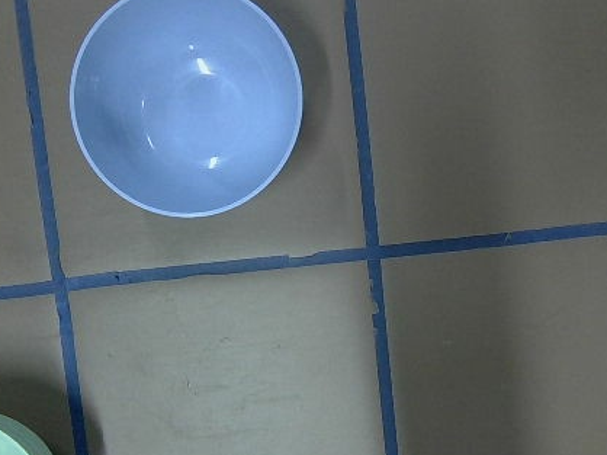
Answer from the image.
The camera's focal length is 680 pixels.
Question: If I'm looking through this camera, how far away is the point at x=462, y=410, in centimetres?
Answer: 52.2 cm.

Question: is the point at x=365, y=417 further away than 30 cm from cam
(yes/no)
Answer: Yes.

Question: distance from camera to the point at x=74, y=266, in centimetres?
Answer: 53.4 cm.

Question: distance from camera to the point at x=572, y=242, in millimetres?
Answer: 505 mm.

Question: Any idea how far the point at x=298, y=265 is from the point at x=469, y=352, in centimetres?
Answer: 15.0 cm.

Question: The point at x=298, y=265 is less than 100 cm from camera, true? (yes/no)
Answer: Yes.

